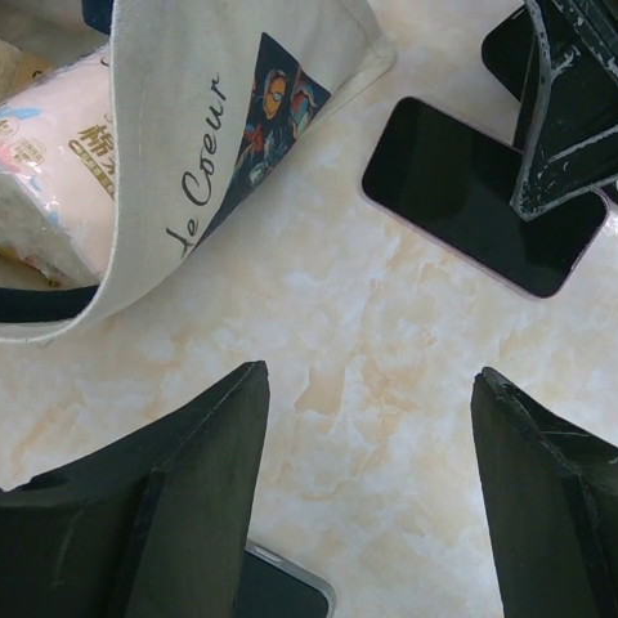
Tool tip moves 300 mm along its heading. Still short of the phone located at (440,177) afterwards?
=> no
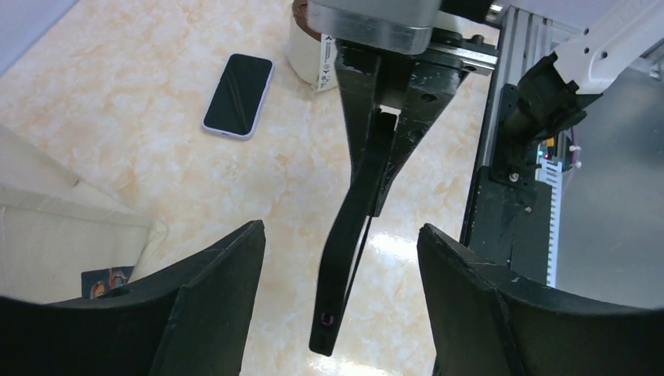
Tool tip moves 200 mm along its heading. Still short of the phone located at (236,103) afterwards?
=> yes
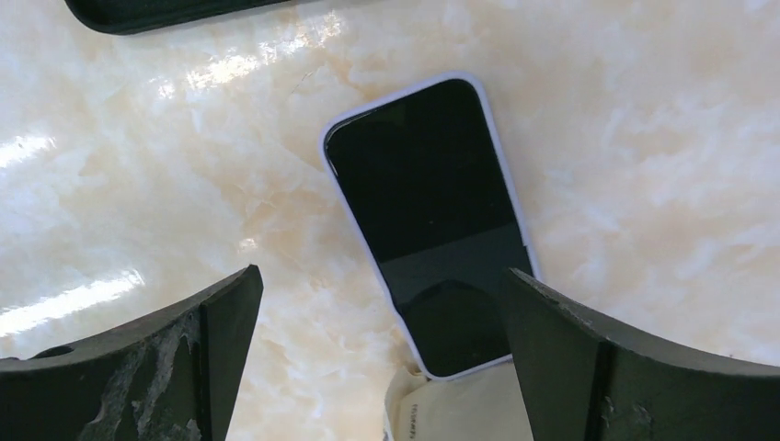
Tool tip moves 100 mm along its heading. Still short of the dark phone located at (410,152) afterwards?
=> no
